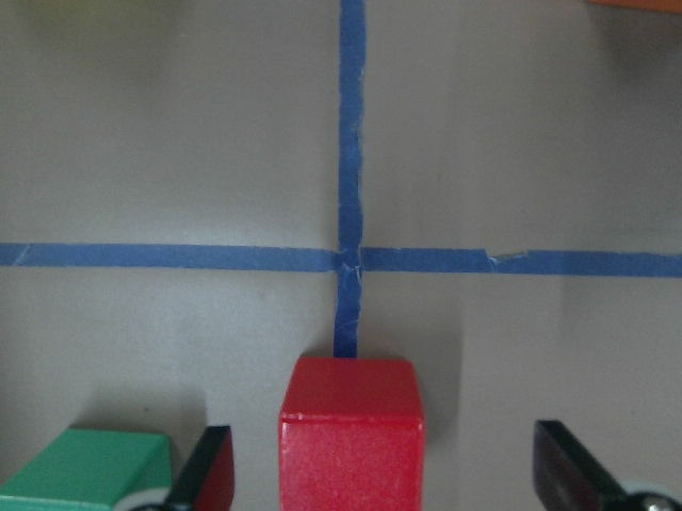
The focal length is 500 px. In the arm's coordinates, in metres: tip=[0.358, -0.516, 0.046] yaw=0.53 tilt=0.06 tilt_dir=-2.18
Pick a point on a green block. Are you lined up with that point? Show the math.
Green block: at (88, 468)
Going straight down, the gripper lands at: (379, 429)
Error right in the image ≈ -0.115 m
Error up in the image ≈ -0.029 m
Image right, in the arm's axes = (cos(yaw), sin(yaw)) = (cos(0.53), sin(0.53)) = (0.863, 0.506)
Image up, in the arm's axes = (-sin(yaw), cos(yaw)) = (-0.506, 0.863)
Move = error right * image right + error up * image up = -0.115 * (0.863, 0.506) + (-0.029) * (-0.506, 0.863) = (-0.085, -0.083) m
New position = tip + move = (0.358, -0.516) + (-0.085, -0.083) = (0.273, -0.599) m
Length of the move = sqrt((-0.085)^2 + (-0.083)^2) = 0.119 m
Lined up (within 0.02 m)? 0.119 >= 0.02, so no
